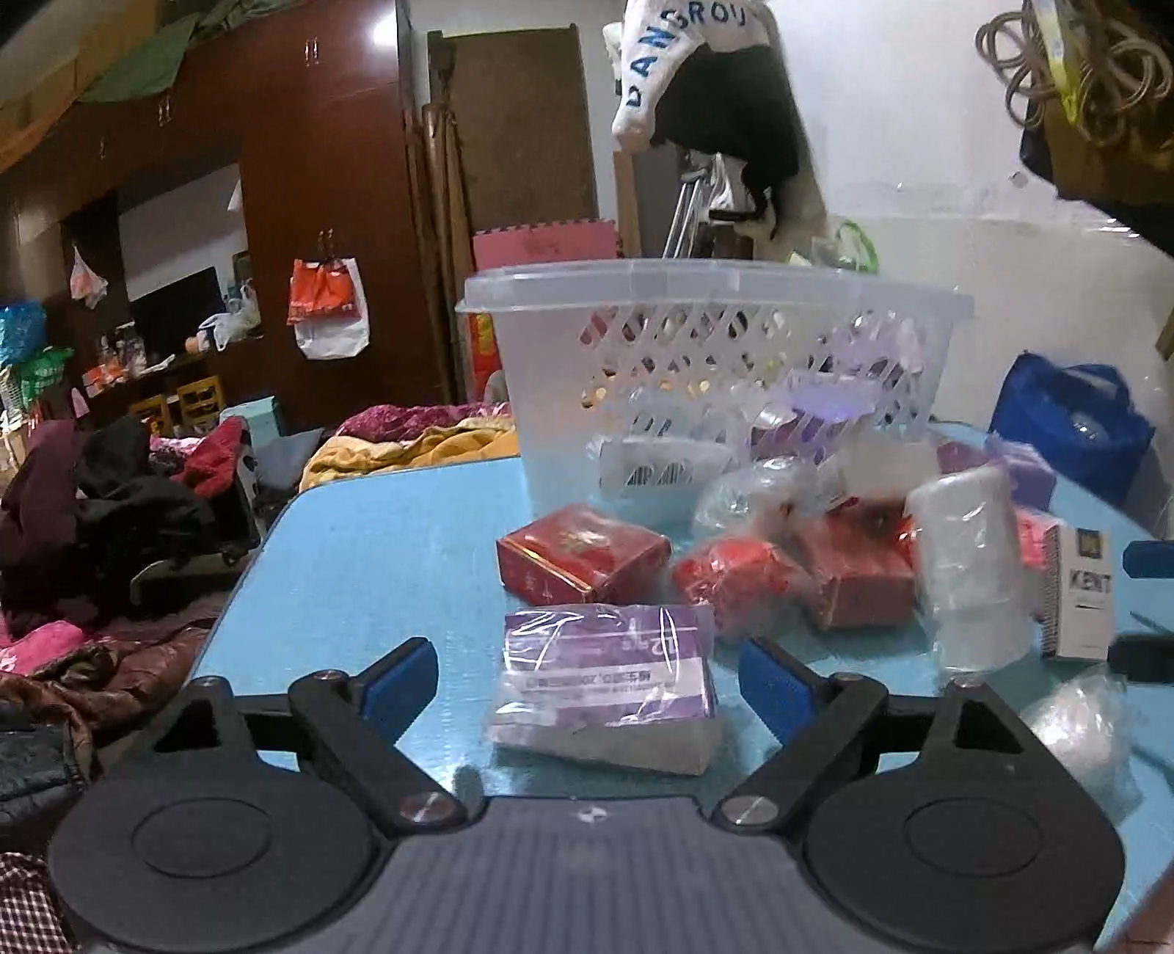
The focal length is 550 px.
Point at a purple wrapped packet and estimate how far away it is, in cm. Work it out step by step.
Location: (606, 672)
Edges: (497, 688), (714, 690)
Apparent size = √((714 − 497)² + (690 − 688)²) = 217 px
Real size ≈ 6.2 cm
Distance from the camera = focal length × real size / apparent size = 550 × 6.2 / 217 = 15.7 cm
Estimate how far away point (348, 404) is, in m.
2.262
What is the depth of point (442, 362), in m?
2.320
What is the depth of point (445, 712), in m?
0.178
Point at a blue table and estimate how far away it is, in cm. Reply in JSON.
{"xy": [382, 558], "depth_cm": 26.8}
